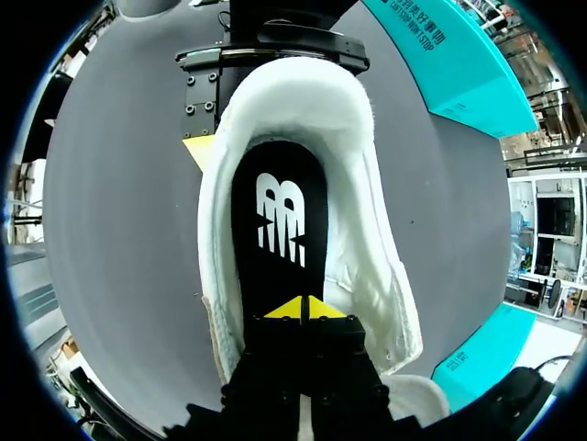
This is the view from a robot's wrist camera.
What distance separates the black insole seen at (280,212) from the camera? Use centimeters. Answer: 11.5 centimeters
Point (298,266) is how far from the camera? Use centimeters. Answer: 12.3 centimeters
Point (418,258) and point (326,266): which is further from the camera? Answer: Point (418,258)
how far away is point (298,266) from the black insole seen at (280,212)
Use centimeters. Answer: 3.7 centimeters
